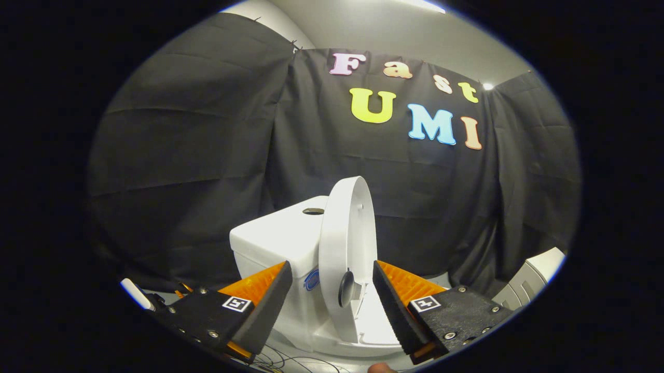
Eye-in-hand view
The white toilet tank at (279, 236) — depth (millimeters)? Just the number.
194
Is pixel (397, 80) out past 700mm from the camera? (yes/no)
Yes.
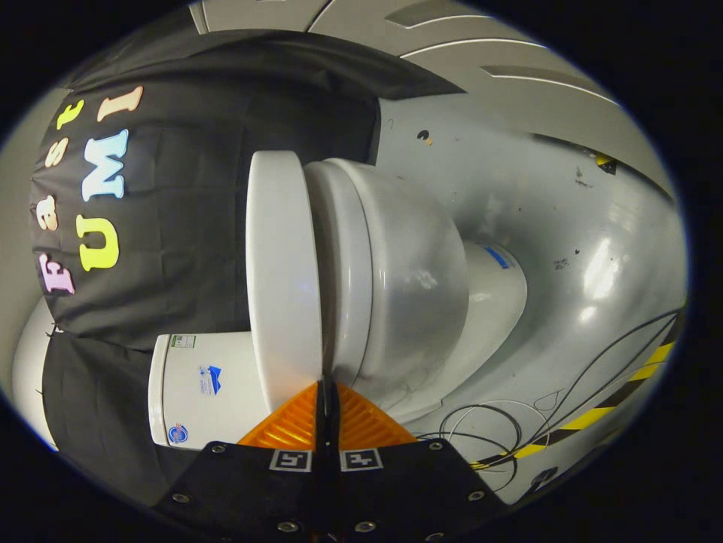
The white tank at (204, 388) — depth (millimeters)? Just the number.
375
Is the black cloth wall at (181, 227) out past 2000mm from the camera? (yes/no)
No.
